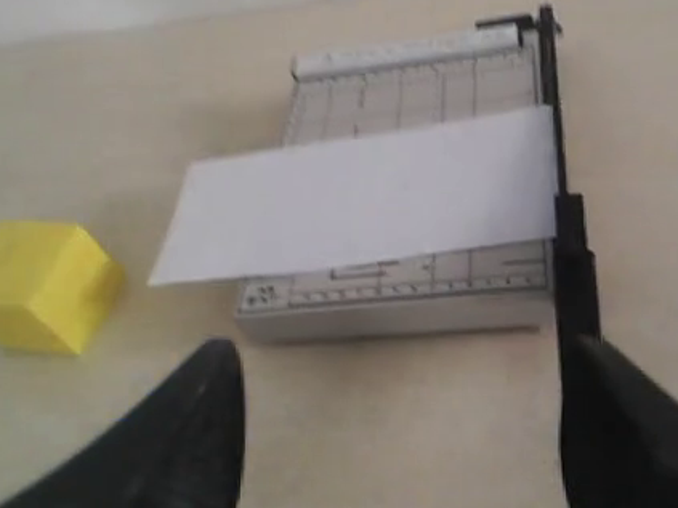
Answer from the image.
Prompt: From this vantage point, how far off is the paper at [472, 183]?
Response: 46.4 cm.

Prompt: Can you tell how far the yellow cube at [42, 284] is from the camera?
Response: 45.9 cm.

